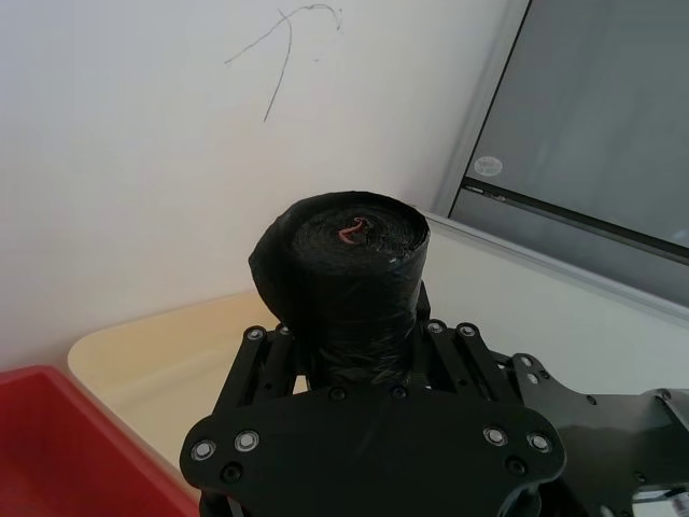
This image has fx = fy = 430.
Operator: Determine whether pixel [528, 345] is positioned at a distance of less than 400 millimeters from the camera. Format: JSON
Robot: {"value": false}
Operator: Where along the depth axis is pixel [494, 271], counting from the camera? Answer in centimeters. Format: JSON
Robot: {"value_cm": 89.1}
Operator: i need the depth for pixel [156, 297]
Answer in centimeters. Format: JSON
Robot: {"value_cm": 44.3}
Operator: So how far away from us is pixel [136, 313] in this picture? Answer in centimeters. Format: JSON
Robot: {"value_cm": 42.6}
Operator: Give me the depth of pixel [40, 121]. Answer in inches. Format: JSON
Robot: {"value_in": 11.4}
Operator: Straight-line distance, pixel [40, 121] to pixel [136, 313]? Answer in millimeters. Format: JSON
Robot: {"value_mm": 204}
